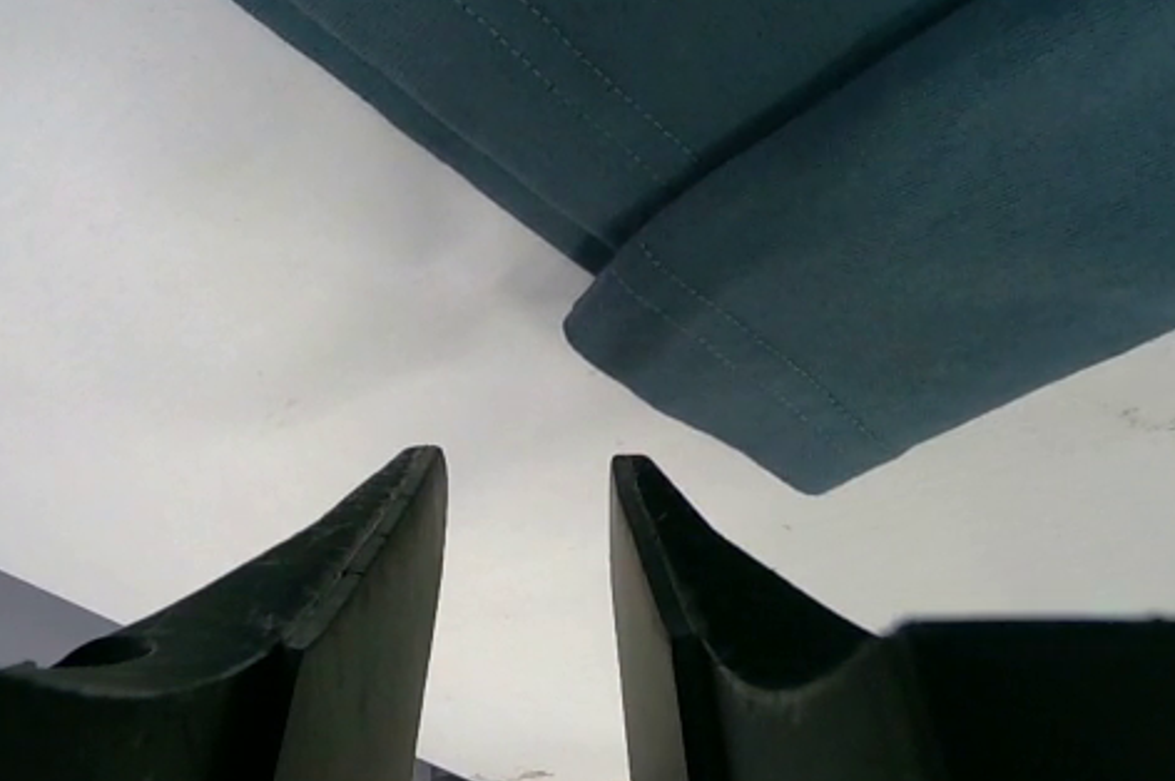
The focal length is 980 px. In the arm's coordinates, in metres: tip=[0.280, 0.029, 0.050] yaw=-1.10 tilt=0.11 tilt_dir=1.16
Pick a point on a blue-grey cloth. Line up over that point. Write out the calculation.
Blue-grey cloth: at (807, 31)
Where the gripper would land: (545, 311)
Error right in the image ≈ 0.035 m
Error up in the image ≈ 0.060 m
Image right, in the arm's axes = (cos(yaw), sin(yaw)) = (cos(-1.10), sin(-1.10)) = (0.454, -0.891)
Image up, in the arm's axes = (-sin(yaw), cos(yaw)) = (0.891, 0.454)
Move = error right × image right + error up × image up = 0.035 × (0.454, -0.891) + 0.060 × (0.891, 0.454) = (0.069, -0.004) m
Goal = tip + move = (0.280, 0.029) + (0.069, -0.004) = (0.349, 0.025) m
Length of the move = √(0.069² + (-0.004)²) = 0.069 m
Lined up before the move (within 0.02 m)? 0.069 ≥ 0.02, so no
